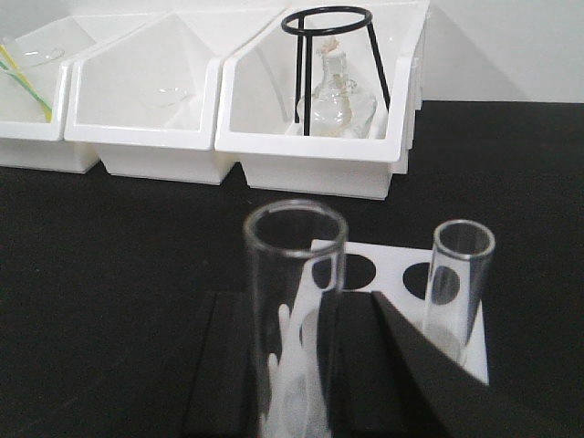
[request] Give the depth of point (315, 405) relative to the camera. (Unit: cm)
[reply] 9.6 cm
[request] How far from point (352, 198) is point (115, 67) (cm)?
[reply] 28.0 cm
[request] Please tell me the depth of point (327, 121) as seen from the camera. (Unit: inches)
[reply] 16.7 in
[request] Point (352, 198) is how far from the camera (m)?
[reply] 0.394 m
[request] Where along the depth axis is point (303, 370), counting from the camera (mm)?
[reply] 92 mm
